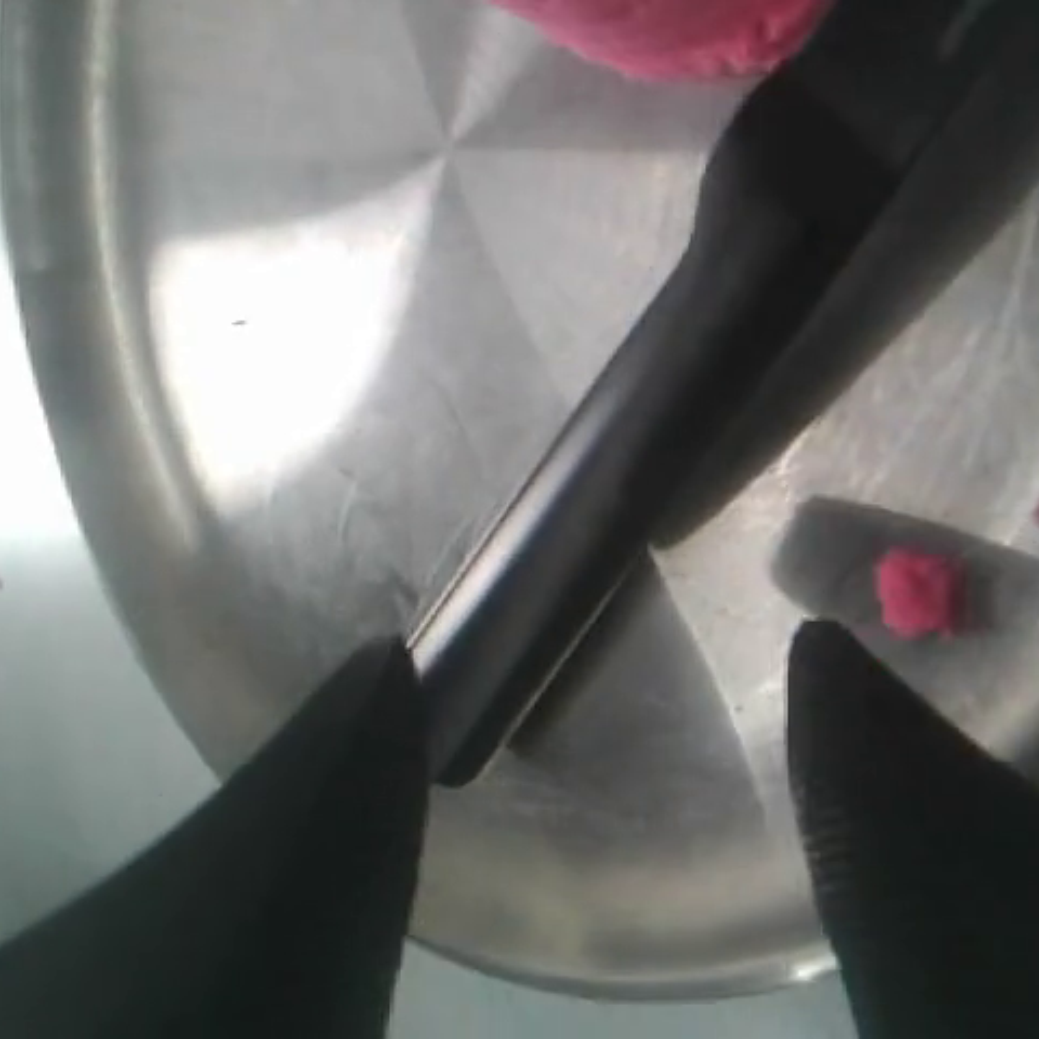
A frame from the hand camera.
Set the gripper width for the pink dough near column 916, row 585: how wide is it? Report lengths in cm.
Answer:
1.1 cm
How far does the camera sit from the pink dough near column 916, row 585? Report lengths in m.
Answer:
0.140 m
